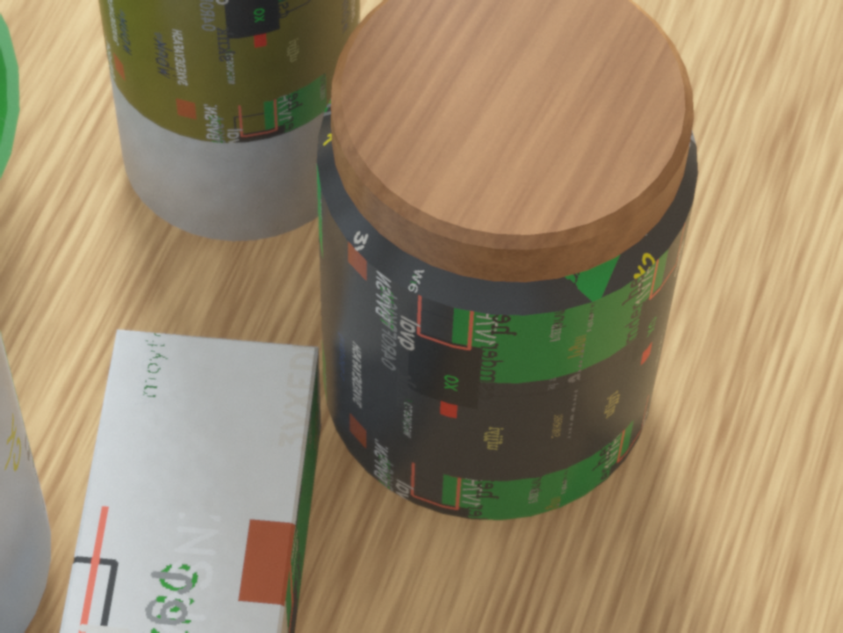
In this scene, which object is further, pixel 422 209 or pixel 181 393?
pixel 181 393

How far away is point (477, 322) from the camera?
1.428 feet

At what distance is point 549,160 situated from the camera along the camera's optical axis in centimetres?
42.7

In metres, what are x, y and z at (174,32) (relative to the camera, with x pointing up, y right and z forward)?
(0.061, -0.053, 0.486)

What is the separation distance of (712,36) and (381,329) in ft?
0.578

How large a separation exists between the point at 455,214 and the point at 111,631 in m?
0.113

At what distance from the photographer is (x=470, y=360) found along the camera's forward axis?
44.7 centimetres

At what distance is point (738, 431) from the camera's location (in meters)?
0.525

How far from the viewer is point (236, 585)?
18.12 inches

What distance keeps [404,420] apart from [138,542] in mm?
62

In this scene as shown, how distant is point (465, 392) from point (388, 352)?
0.058 feet

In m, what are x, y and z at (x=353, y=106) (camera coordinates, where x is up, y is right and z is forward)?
(0.040, -0.013, 0.433)

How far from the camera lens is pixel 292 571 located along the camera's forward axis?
0.473 metres

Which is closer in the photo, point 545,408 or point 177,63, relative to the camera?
point 545,408

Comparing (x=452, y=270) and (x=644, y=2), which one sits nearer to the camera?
(x=452, y=270)

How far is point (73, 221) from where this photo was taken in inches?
21.76

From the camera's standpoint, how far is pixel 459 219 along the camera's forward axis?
1.376ft
